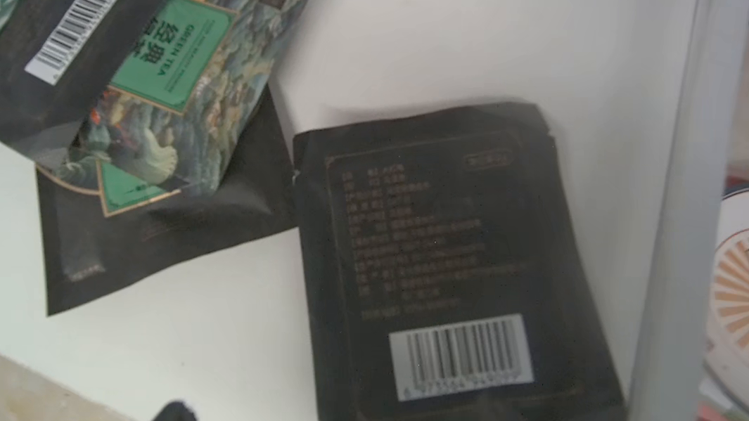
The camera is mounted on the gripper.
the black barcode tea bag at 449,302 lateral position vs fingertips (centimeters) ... right: 3.0
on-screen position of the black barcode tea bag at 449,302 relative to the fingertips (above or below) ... above
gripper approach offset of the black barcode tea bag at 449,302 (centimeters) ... 3.7
